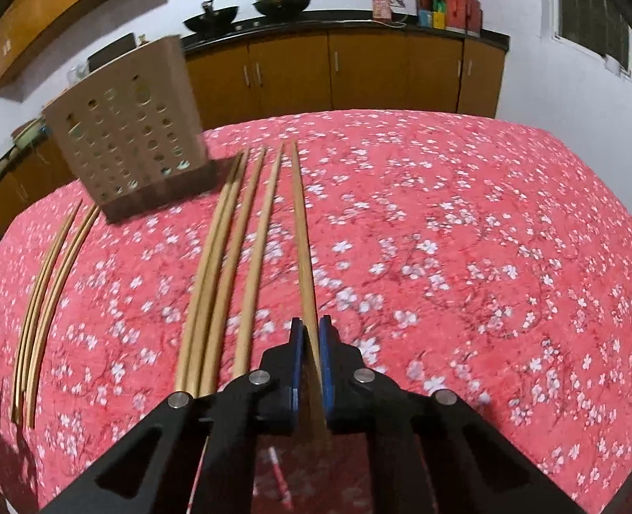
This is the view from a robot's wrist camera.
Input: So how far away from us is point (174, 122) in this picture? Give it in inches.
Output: 6.5 in.
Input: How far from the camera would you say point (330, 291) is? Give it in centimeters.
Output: 14.4 cm.
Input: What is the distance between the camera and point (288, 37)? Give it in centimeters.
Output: 90.2 cm.
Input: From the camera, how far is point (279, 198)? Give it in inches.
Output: 8.0 in.
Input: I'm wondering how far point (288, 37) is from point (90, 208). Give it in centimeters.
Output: 118.0 cm.
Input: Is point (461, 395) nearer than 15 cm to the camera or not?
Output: Yes.
